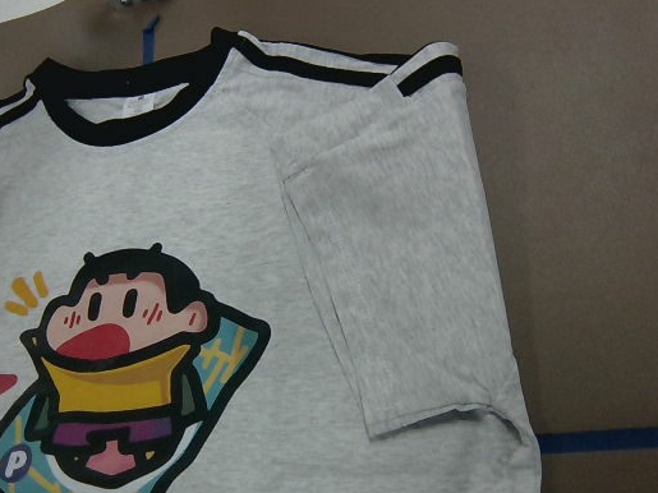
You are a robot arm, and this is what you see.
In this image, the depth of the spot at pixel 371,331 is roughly 0.345 m.
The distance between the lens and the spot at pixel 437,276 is 0.342 m.
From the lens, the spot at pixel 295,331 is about 0.361 m away.
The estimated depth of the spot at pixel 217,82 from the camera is 0.447 m.
